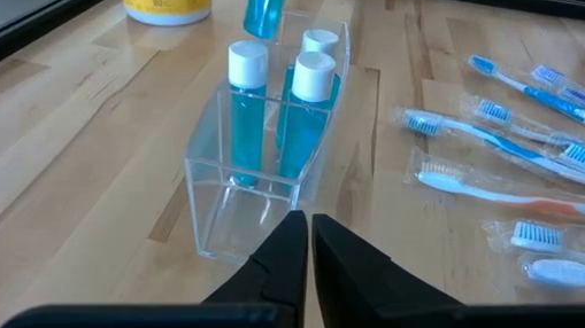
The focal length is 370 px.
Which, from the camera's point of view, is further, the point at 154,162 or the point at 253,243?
the point at 154,162

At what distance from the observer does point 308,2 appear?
527mm

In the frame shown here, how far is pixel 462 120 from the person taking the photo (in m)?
0.316

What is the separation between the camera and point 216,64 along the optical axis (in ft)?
1.233

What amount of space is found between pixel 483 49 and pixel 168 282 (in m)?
0.456

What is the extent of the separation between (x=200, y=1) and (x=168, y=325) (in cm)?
45.6

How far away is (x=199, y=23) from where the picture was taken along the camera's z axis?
44.1 centimetres

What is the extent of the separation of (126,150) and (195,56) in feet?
0.500

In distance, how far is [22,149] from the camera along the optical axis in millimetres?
261

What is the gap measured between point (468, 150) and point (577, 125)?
0.137m

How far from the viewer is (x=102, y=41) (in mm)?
387

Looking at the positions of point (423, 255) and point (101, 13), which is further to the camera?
point (101, 13)

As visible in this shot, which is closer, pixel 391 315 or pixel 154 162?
pixel 391 315

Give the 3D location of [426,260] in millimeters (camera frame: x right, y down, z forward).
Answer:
(82, 60, 232)

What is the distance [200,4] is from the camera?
43.2cm

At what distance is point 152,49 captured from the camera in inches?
15.19

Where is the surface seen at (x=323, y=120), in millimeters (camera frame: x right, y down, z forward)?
(17, -25, 215)
